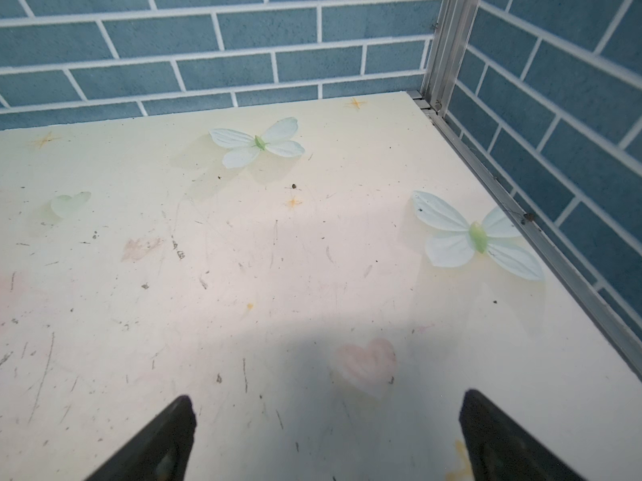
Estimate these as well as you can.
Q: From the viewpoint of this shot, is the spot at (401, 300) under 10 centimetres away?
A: no
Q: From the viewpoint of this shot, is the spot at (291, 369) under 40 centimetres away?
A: yes
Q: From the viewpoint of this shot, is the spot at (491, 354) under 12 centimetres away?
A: no
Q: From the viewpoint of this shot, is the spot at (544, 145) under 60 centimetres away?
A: yes
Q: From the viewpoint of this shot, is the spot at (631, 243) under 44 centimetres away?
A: yes
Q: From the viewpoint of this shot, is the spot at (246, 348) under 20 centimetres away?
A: yes
